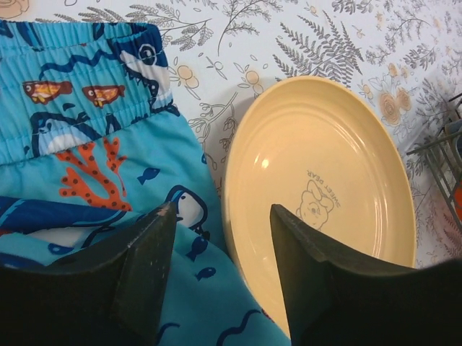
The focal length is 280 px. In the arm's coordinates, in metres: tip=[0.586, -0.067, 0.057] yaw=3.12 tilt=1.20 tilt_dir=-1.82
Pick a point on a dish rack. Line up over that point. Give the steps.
Dish rack: pixel (448, 158)
Going straight down, the gripper lands at: (203, 214)
Offset right in the picture ≈ 0.310 m
Offset up in the picture ≈ 0.085 m
Picture right, in the arm's axes = (cos(yaw), sin(yaw)) = (cos(3.12), sin(3.12)) = (-1.000, 0.022)
Picture up, in the arm's axes = (-sin(yaw), cos(yaw)) = (-0.022, -1.000)
Move = offset right · picture right + offset up · picture up = 0.310 · (-1.000, 0.022) + 0.085 · (-0.022, -1.000) = (-0.312, -0.078) m
Target = tip + move = (0.586, -0.067) + (-0.312, -0.078) = (0.274, -0.145) m
Distance to move = √((-0.312)² + (-0.078)²) = 0.322 m
Lined up to begin with (within 0.02 m)? 0.322 ≥ 0.02, so no
